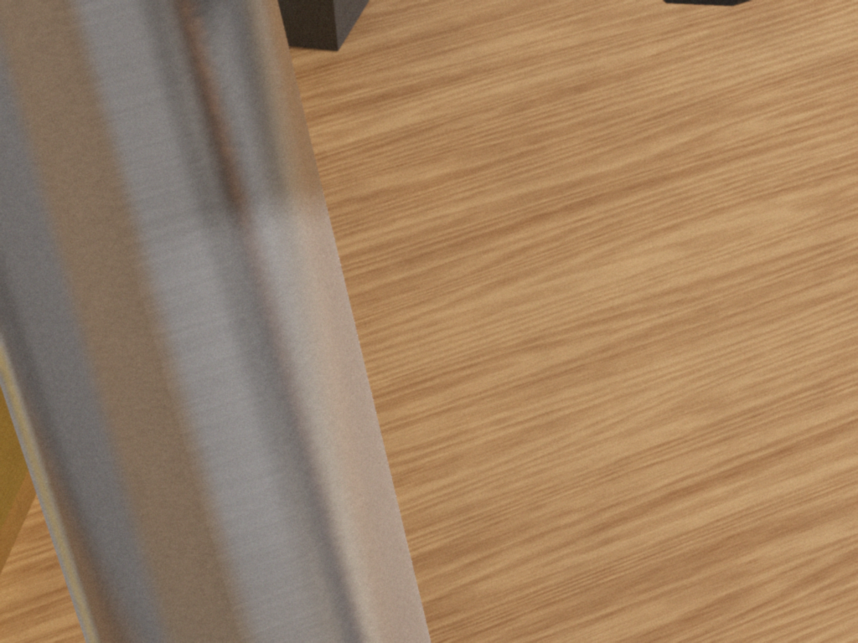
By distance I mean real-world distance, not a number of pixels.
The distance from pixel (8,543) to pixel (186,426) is 14.4 inches.
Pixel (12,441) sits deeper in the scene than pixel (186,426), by 14.4 inches.
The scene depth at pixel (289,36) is 34.3 inches.
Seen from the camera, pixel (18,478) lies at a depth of 24.4 inches.
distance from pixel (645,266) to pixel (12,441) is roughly 11.1 inches
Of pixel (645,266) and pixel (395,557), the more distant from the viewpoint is pixel (645,266).
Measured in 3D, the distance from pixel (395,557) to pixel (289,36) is 23.8 inches.
